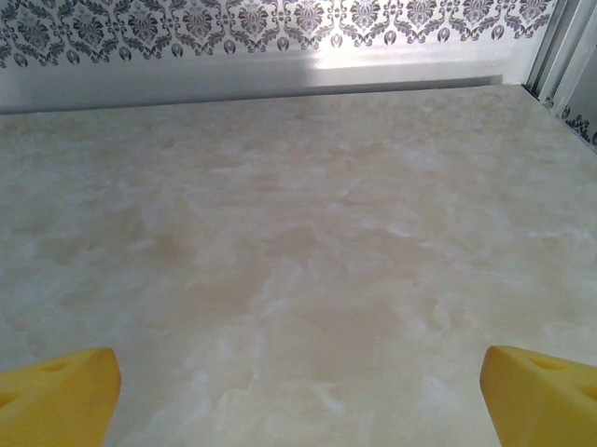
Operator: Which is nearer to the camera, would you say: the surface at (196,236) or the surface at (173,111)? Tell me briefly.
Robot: Closer: the surface at (196,236)
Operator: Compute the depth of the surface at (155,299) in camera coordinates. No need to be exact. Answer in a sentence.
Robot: The depth is 22 cm.
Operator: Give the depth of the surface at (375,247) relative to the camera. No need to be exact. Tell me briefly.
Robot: Approximately 24 cm.
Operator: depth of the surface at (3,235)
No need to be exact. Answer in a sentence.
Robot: I'd say 27 cm.
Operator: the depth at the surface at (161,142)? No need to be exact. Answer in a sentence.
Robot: It's roughly 35 cm from the lens.
